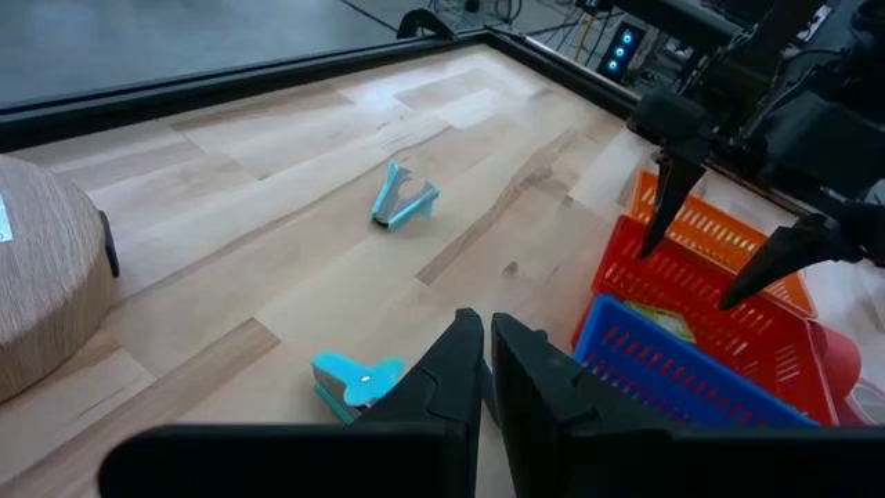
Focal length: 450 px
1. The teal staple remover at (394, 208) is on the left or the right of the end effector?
Left.
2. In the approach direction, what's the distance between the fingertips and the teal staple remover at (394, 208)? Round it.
About 0.25 metres.
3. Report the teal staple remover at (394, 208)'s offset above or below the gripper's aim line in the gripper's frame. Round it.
Down 0.03 metres.
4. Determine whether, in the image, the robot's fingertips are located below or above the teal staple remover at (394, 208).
Below.
